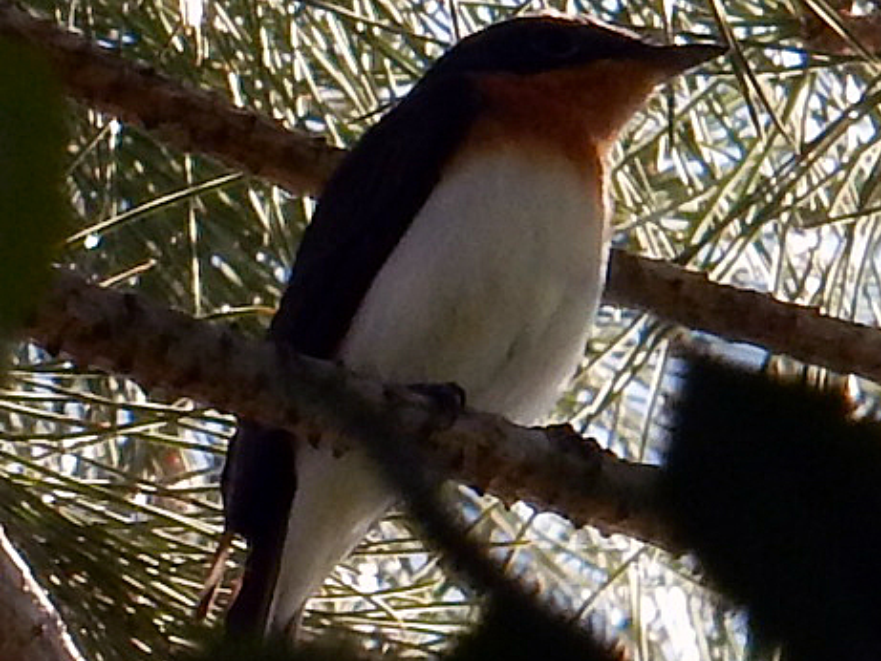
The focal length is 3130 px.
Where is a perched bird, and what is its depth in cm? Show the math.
Pixel: (446, 274)
Edge pixels: (228, 623), (601, 27)
Apparent span = sqrt((601 - 228)**2 + (623 - 27)**2) = 703 px
Actual span ~ 12.3 cm
Distance = focal length * actual span / apparent span = 3130 * 12.3 / 703 = 54.8 cm
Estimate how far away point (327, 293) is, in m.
0.546
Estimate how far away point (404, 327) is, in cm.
54.8
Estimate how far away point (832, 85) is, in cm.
55.4
